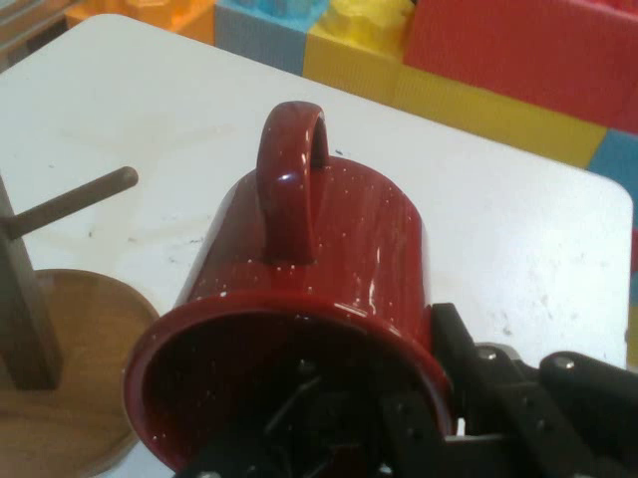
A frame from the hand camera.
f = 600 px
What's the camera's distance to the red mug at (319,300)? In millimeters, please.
136
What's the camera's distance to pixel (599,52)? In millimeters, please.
772
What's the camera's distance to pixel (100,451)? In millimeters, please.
342
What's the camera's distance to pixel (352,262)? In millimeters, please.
150
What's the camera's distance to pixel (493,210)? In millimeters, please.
539
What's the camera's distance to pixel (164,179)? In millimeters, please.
512
